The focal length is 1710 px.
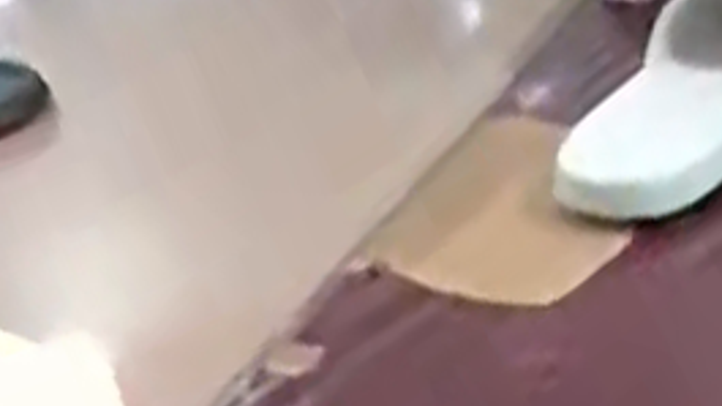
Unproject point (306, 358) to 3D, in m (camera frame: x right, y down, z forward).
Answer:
(-0.026, 0.075, 0.826)

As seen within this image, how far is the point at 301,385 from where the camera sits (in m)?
0.797

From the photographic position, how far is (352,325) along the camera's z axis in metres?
0.834

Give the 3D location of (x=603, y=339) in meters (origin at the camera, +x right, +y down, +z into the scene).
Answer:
(0.114, 0.064, 0.794)

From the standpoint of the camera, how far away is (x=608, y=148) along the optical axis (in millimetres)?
879

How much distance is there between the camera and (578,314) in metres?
0.804

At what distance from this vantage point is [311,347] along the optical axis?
2.720 feet

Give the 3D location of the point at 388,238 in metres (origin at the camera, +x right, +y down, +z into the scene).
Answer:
(0.016, 0.020, 0.988)

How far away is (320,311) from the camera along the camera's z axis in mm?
868

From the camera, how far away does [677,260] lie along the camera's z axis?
2.666 ft

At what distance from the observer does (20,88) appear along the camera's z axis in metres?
1.196

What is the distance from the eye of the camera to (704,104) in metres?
0.898
